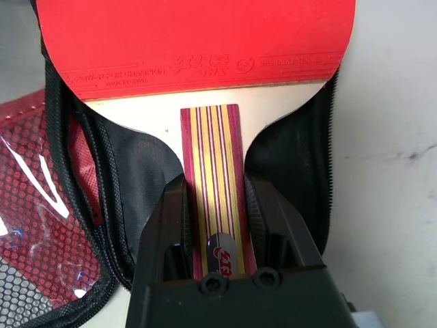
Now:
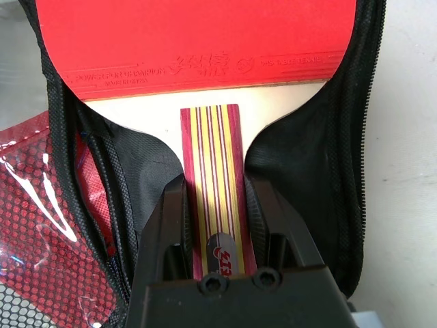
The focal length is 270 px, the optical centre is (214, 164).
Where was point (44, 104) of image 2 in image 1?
[41, 82]
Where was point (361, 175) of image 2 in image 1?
[327, 151]
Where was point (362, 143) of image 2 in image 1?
[329, 124]
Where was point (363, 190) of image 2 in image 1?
[329, 165]
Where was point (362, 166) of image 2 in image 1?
[328, 144]
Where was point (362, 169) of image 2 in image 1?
[328, 147]
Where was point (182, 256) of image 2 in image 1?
on the gripper
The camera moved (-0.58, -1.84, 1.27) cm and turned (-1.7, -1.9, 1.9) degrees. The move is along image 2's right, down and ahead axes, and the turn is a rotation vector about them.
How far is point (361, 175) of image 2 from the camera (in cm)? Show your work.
Match in image 1: (327, 151)
Lens distortion: small
Without the rotation = (327, 151) rotated by (1.7, 1.9, -1.9) degrees = (337, 139)
Disparity in y = 139 − 175 = -36 px
Pixels from centre = 139 − 164 = -25 px
Depth = (focal length × move down − pixels from centre × move ahead) ÷ disparity = (270 × (-1.84) − (-25) × 1.27) ÷ (-36) = (-496.8 − (-31.75)) ÷ (-36) = -465.05 ÷ (-36) = 12.9 cm
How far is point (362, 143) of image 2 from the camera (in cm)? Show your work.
Match in image 1: (329, 124)
Lens distortion: small
Without the rotation = (329, 124) rotated by (1.7, 1.9, -1.9) degrees = (339, 111)
Disparity in y = 111 − 143 = -32 px
Pixels from centre = 111 − 164 = -53 px
Depth = (focal length × move down − pixels from centre × move ahead) ÷ disparity = (270 × (-1.84) − (-53) × 1.27) ÷ (-32) = (-496.8 − (-67.31)) ÷ (-32) = -429.49 ÷ (-32) = 13.4 cm
